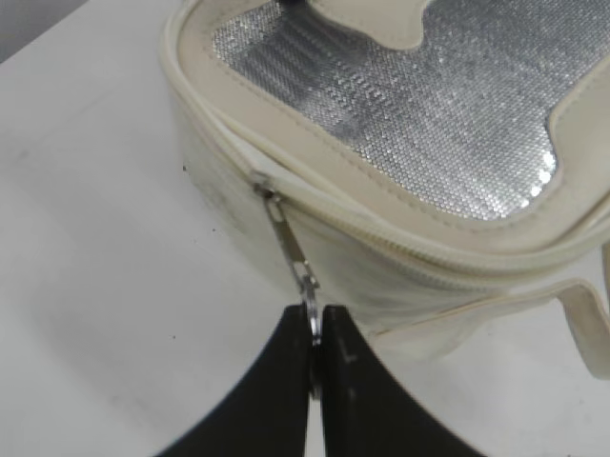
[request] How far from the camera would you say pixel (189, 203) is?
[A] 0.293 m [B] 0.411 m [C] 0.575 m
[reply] [A] 0.293 m
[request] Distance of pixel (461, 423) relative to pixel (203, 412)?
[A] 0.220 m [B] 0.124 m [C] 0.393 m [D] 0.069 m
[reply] [B] 0.124 m
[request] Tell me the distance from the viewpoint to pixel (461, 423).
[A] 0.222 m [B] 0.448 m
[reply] [A] 0.222 m
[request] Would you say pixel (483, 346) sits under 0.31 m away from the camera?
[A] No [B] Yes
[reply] [B] Yes
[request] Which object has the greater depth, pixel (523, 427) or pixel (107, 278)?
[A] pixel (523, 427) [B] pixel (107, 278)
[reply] [B] pixel (107, 278)
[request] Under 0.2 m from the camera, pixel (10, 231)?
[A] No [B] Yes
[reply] [A] No
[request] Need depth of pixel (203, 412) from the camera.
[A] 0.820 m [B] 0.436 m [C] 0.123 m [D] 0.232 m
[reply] [D] 0.232 m
